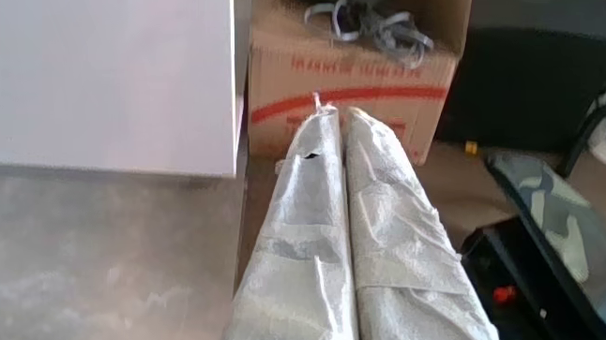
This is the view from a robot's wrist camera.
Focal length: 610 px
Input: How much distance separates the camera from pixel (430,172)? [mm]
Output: 1043 millimetres.
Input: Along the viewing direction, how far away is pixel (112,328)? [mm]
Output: 801 millimetres, roughly.
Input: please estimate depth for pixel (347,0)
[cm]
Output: 88.9 centimetres, roughly.
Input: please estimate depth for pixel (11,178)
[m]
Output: Its depth is about 0.961 metres.
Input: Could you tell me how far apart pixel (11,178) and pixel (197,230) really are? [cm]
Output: roughly 32.4 centimetres
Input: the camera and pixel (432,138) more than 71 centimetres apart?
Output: yes
